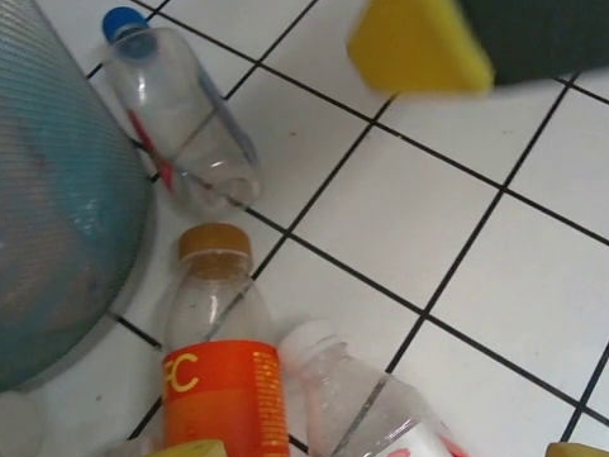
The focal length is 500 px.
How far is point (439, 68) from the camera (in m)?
0.106
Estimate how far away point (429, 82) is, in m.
0.111
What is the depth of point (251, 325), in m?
0.251
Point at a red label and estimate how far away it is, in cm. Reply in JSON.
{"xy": [223, 394], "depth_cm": 22.3}
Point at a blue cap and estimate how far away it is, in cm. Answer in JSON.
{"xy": [122, 18], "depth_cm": 32.6}
